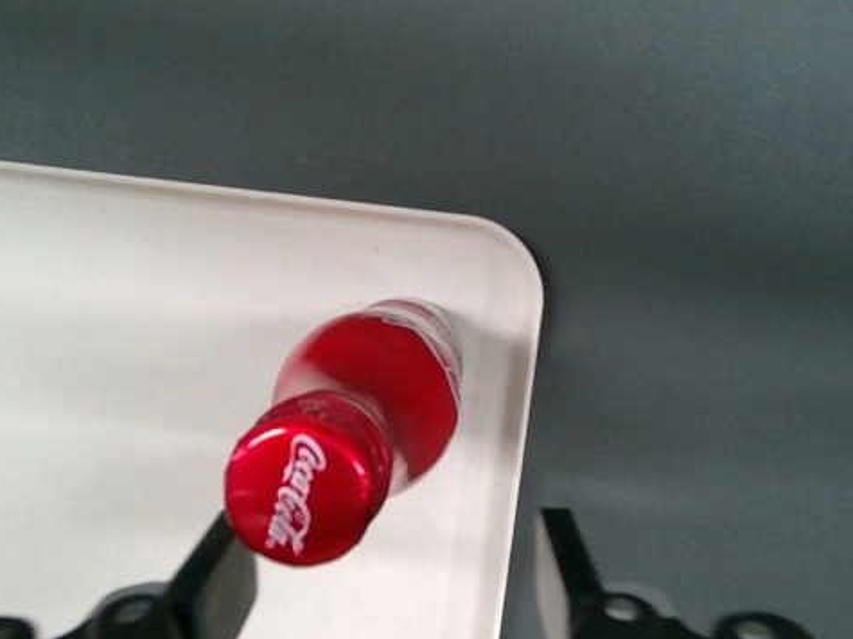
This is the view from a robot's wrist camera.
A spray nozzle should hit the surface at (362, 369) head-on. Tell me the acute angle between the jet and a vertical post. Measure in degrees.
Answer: 66
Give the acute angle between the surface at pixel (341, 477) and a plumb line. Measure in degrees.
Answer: 81
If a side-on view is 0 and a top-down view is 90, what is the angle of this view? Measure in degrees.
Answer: 85
